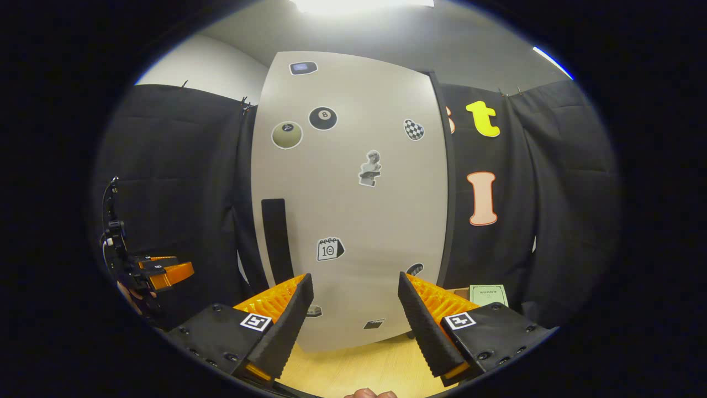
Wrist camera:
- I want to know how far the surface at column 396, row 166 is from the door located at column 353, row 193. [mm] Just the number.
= 96
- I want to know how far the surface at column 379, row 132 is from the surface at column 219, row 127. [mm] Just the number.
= 980
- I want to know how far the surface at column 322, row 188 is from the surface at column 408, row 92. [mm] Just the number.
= 302
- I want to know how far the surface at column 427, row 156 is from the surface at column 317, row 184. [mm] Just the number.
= 221
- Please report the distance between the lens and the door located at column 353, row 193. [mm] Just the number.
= 281
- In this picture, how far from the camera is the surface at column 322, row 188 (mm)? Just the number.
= 263
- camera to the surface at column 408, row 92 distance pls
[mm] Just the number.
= 300
